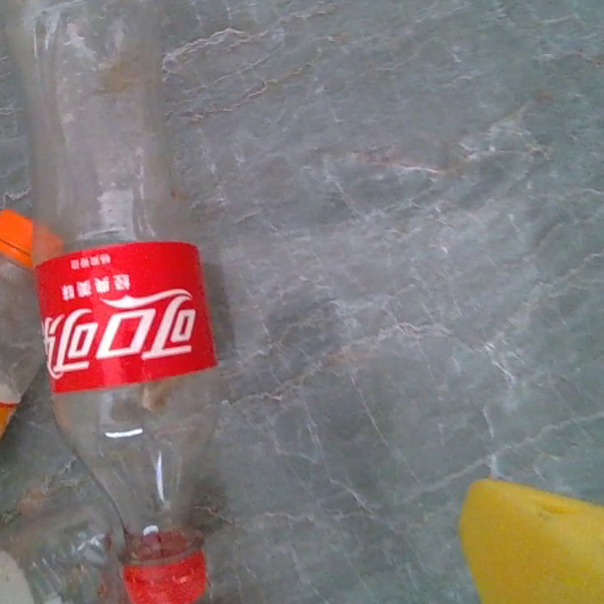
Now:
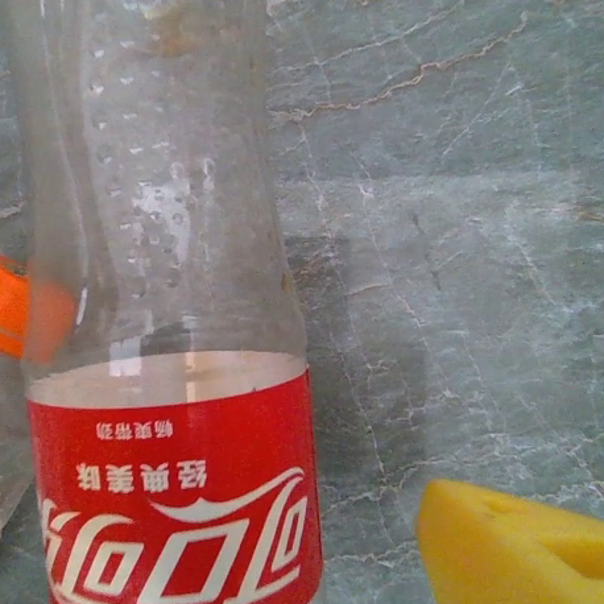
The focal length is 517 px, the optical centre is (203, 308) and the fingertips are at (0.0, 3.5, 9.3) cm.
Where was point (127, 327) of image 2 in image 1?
[86, 219]
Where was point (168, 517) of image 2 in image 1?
[110, 306]
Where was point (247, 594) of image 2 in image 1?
[157, 350]
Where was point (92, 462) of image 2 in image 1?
[69, 282]
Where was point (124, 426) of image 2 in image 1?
[84, 259]
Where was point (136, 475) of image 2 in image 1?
[92, 285]
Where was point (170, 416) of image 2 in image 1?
[108, 251]
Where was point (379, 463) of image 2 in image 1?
[265, 329]
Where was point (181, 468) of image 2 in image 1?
[115, 279]
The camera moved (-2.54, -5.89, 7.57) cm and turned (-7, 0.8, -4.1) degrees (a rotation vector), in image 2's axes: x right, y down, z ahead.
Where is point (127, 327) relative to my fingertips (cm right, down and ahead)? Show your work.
Same point in image 1: (86, 219)
Lens distortion: small
With the camera's turn undone = (86, 219) rotated by (7, -0.8, 4.1) degrees = (84, 143)
Parallax in y = 143 − 327 = -184 px
Pixels from centre = 143 − 308 = -165 px
Depth = (focal length × move down − pixels from centre × move ahead) / parallax = (517 × (-5.89) − (-165) × 7.57) / (-184) = (-3045.13 − (-1249.05)) / (-184) = -1796.08 / (-184) = 9.8 cm
Right of the camera = (x − centre x) × depth / focal length = (127 − 203) × 9.8 / 517 = -1.4 cm
Down from the camera = (y − centre y) × depth / focal length = (327 − 308) × 9.8 / 517 = 0.4 cm
Offset = (right, down, depth) − fingertips = (-1.4, 0.4, 9.8) − (0.0, 3.5, 9.3) = (-1.4, -3.1, 0.5) cm
Between the fingers? no
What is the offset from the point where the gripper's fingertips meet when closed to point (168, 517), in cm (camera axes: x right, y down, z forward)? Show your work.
Same point in image 1: (110, 306)
Lens distortion: small
With the camera's turn undone = (110, 306) rotated by (7, -0.8, 4.1) degrees = (104, 235)
Parallax in y = 235 − 517 = -282 px
Pixels from centre = 235 − 308 = -73 px
Depth = (focal length × move down − pixels from centre × move ahead) / parallax = (517 × (-5.89) − (-73) × 7.57) / (-282) = (-3045.13 − (-552.61)) / (-282) = -2492.52 / (-282) = 8.8 cm
Right of the camera = (x − centre x) × depth / focal length = (168 − 203) × 8.8 / 517 = -0.6 cm
Down from the camera = (y − centre y) × depth / focal length = (517 − 308) × 8.8 / 517 = 3.6 cm
Offset = (right, down, depth) − fingertips = (-0.6, 3.6, 8.8) − (0.0, 3.5, 9.3) = (-0.6, 0.1, -0.5) cm
Between the fingers? yes
